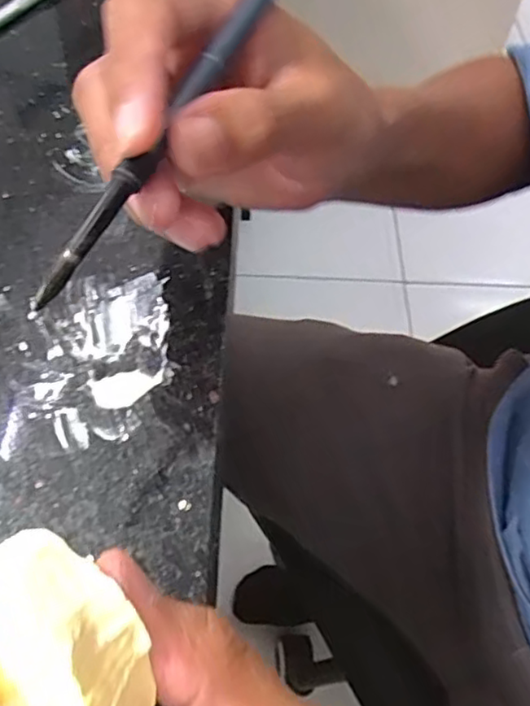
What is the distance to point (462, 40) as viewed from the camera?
1122 mm

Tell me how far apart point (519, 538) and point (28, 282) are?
0.322m

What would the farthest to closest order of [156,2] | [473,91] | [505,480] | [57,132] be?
1. [505,480]
2. [473,91]
3. [57,132]
4. [156,2]

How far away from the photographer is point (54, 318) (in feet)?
0.760

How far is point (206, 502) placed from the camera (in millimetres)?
200

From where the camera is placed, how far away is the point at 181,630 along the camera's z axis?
0.126m

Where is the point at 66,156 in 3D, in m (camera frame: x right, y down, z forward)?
(-0.091, -0.090, 0.277)

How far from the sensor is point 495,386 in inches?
20.59

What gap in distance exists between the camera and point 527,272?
3.948ft

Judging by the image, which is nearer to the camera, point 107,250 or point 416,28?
point 107,250

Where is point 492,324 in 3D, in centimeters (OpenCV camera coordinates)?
(23.3, -3.1, 67.4)

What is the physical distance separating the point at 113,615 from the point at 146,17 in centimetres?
13.5

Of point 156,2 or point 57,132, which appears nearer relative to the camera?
point 156,2

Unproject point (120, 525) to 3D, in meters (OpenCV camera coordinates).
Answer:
(-0.044, 0.052, 0.195)

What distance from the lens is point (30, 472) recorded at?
0.202 meters

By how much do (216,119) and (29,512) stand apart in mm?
130

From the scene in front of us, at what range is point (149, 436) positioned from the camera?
0.690 feet

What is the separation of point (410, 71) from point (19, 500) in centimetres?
111.7

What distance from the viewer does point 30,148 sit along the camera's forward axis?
282 mm

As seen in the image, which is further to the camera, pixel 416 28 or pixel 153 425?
pixel 416 28

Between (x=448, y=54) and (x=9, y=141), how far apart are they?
1.063 meters

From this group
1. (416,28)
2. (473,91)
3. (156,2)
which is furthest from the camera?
(416,28)

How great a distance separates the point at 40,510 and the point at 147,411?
1.78 inches
